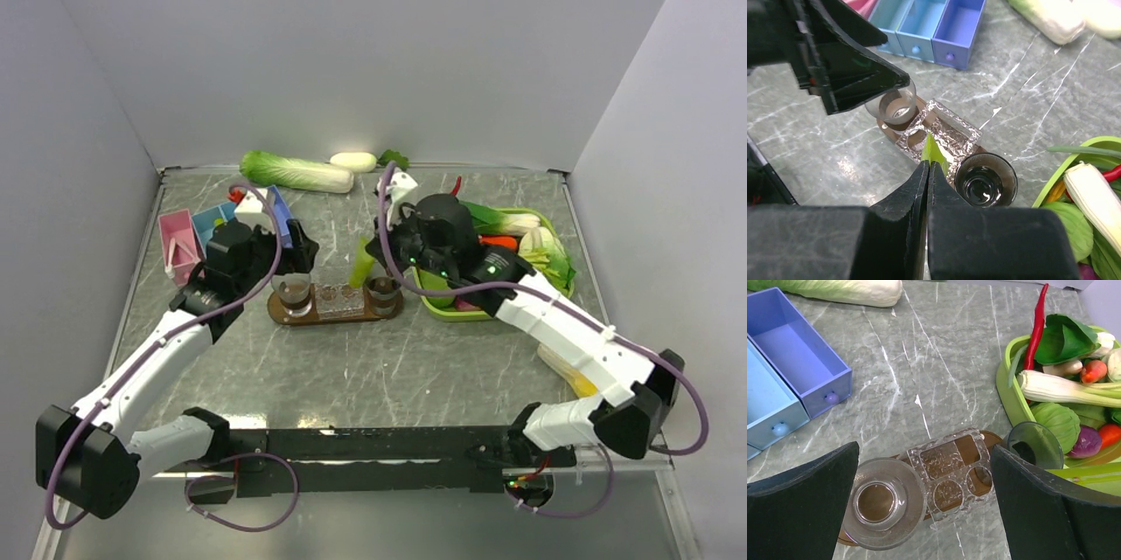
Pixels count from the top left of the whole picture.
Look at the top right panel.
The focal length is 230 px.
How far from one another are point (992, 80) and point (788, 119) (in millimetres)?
465

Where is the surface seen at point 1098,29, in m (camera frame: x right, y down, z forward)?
(0.346, -0.236, 0.490)

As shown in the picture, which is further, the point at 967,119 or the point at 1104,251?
the point at 967,119

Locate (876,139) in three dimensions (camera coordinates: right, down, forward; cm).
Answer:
(-12.9, 0.1, 48.0)

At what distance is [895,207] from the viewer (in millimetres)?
77

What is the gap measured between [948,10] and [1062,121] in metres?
0.329

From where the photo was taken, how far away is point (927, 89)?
1.646 feet

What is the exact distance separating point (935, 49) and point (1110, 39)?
0.382 metres

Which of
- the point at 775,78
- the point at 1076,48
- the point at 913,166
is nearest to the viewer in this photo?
the point at 913,166

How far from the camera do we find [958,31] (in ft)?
1.742

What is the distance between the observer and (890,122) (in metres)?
0.373

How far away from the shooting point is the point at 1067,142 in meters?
0.439

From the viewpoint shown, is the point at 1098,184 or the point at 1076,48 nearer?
the point at 1098,184

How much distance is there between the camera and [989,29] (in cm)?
53.1

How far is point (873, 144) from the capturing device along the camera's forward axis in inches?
18.77

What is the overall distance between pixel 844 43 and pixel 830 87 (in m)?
0.039

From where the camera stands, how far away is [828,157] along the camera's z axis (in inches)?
18.85
